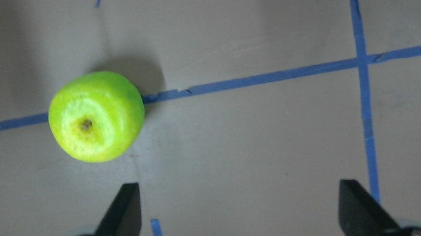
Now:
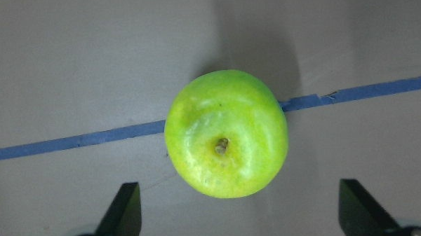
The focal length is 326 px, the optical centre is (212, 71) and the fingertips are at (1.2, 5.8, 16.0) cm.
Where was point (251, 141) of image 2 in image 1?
[105, 120]
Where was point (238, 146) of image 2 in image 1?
[97, 125]
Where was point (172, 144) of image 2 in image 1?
[52, 124]
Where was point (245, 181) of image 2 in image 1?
[102, 149]
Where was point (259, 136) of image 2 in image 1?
[111, 117]
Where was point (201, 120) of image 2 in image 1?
[70, 106]
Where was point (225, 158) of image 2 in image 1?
[88, 133]
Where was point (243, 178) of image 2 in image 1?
[101, 147]
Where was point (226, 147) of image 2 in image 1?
[88, 126]
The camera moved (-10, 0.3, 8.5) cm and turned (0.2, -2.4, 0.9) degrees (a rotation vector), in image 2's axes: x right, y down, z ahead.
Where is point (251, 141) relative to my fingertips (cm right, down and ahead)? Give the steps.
In image 1: (105, 120)
Lens distortion: small
Without the rotation = (105, 120) rotated by (-0.2, 2.4, -0.9) degrees = (121, 122)
Shift in x = 121 - 251 = -130 px
Pixels from centre = 121 - 212 = -91 px
Depth = (focal length * move right - pixels from centre * move ahead) / shift = (326 * (-10) - (-91) * 8.5) / (-130) = (-3260 - (-773.5)) / (-130) = -2486.5 / (-130) = 19.1 cm
Right of the camera = (x - centre x) * depth / focal length = (251 - 212) * 19.1 / 326 = 2.3 cm
Down from the camera = (y - centre y) * depth / focal length = (141 - 71) * 19.1 / 326 = 4.1 cm
From the fingertips = (right, down, depth) - fingertips = (2.3, 4.1, 19.1) - (1.2, 5.8, 16.0) = (1.1, -1.7, 3.1) cm
Between the fingers? no
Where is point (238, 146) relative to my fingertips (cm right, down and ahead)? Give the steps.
In image 1: (97, 125)
Lens distortion: small
Without the rotation = (97, 125) rotated by (-0.2, 2.4, -0.9) degrees = (113, 127)
Shift in x = 113 - 238 = -125 px
Pixels from centre = 113 - 212 = -99 px
Depth = (focal length * move right - pixels from centre * move ahead) / shift = (326 * (-10) - (-99) * 8.5) / (-125) = (-3260 - (-841.5)) / (-125) = -2418.5 / (-125) = 19.3 cm
Right of the camera = (x - centre x) * depth / focal length = (238 - 212) * 19.3 / 326 = 1.5 cm
Down from the camera = (y - centre y) * depth / focal length = (146 - 71) * 19.3 / 326 = 4.4 cm
From the fingertips = (right, down, depth) - fingertips = (1.5, 4.4, 19.3) - (1.2, 5.8, 16.0) = (0.3, -1.4, 3.3) cm
Between the fingers? no
